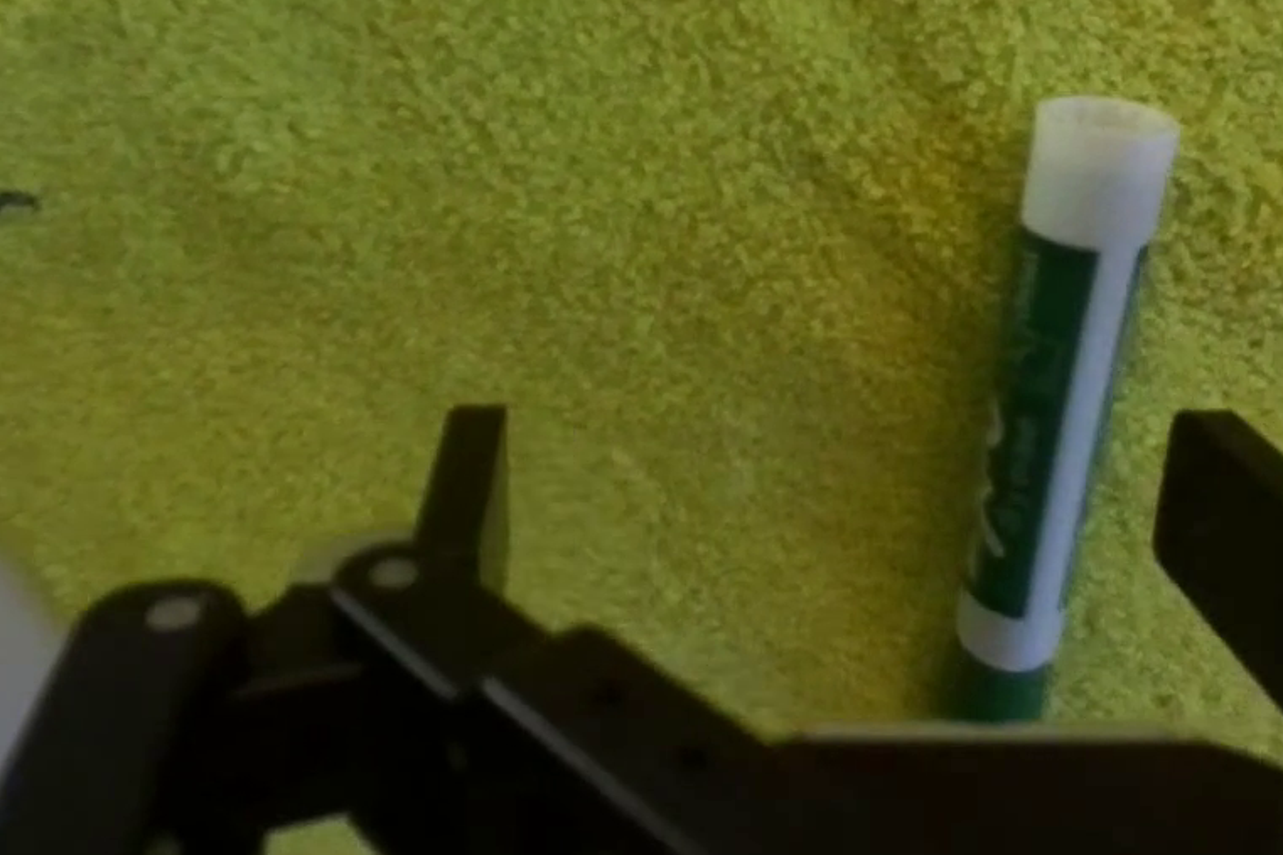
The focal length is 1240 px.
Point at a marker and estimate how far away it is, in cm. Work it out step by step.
Position in the image: (1056, 407)
Opposite edges: (993, 402), (1110, 421)
Size in pixels = √((1110 − 993)² + (421 − 402)²) = 119 px
Physical size ≈ 1.7 cm
Distance = focal length × physical size ÷ size in pixels = 1240 × 1.7 ÷ 119 = 17.7 cm
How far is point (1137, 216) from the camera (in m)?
0.173
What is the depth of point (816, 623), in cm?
22.6
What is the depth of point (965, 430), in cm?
20.7
